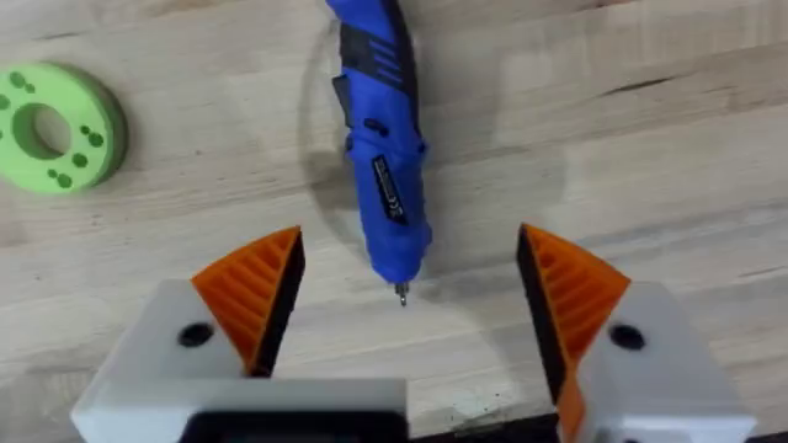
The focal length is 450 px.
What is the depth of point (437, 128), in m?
0.332
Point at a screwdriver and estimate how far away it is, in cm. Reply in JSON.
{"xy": [376, 85], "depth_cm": 28.6}
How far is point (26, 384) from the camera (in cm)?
37.7
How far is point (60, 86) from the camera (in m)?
0.294
